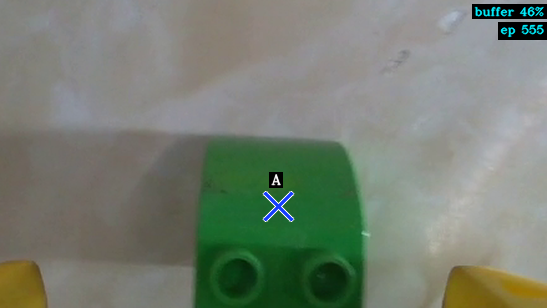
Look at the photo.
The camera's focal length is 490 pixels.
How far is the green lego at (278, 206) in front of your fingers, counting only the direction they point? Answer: roughly 0.6 cm
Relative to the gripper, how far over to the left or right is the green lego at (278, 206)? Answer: 0.6 cm to the right
